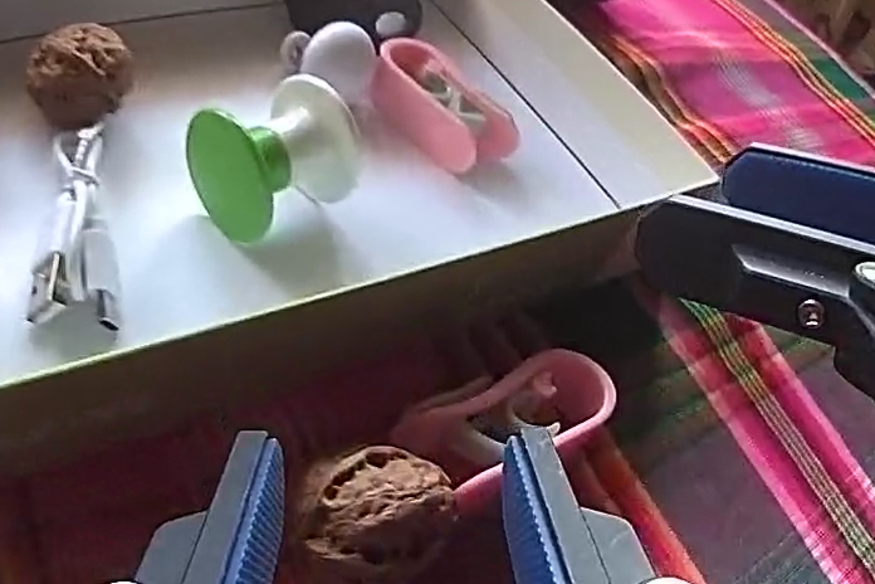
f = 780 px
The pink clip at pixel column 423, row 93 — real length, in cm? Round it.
Estimated 5cm.
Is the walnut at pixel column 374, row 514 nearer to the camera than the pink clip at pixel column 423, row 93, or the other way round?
Looks like the walnut.
